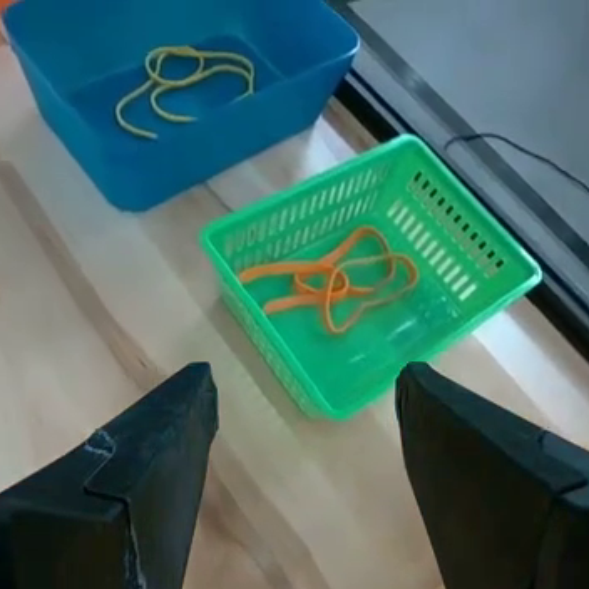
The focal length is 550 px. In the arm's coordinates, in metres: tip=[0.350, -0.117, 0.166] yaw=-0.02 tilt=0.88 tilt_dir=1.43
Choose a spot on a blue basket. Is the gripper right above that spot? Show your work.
Blue basket: pixel (82, 40)
Where the gripper would land: (233, 513)
Error right in the picture ≈ -0.108 m
Error up in the picture ≈ 0.275 m
Picture right, in the arm's axes = (cos(yaw), sin(yaw)) = (cos(-0.02), sin(-0.02)) = (1.000, -0.020)
Picture up, in the arm's axes = (-sin(yaw), cos(yaw)) = (0.020, 1.000)
Move = error right · picture right + error up · picture up = -0.108 · (1.000, -0.020) + 0.275 · (0.020, 1.000) = (-0.102, 0.277) m
Target = tip + move = (0.350, -0.117) + (-0.102, 0.277) = (0.248, 0.160) m
Distance to move = √((-0.102)² + 0.277²) = 0.295 m
Lined up (within 0.02 m)? 0.295 ≥ 0.02, so no
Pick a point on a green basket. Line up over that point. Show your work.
Green basket: pixel (390, 191)
Where the gripper would land: (233, 513)
Error right in the picture ≈ 0.091 m
Error up in the picture ≈ 0.187 m
Picture right, in the arm's axes = (cos(yaw), sin(yaw)) = (cos(-0.02), sin(-0.02)) = (1.000, -0.020)
Picture up, in the arm's axes = (-sin(yaw), cos(yaw)) = (0.020, 1.000)
Move = error right · picture right + error up · picture up = 0.091 · (1.000, -0.020) + 0.187 · (0.020, 1.000) = (0.095, 0.185) m
Target = tip + move = (0.350, -0.117) + (0.095, 0.185) = (0.445, 0.068) m
Distance to move = √(0.095² + 0.185²) = 0.208 m
Lined up already (within 0.02 m)? 0.208 ≥ 0.02, so no
